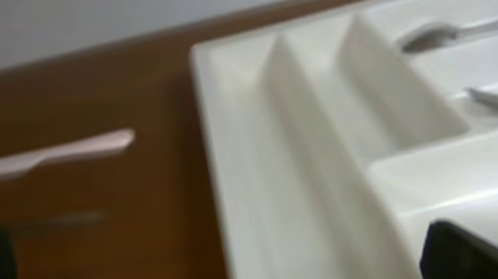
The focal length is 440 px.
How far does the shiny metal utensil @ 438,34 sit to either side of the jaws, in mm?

229 millimeters right

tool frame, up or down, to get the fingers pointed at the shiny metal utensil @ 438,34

down

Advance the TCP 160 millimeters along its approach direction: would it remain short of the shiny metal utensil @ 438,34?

yes

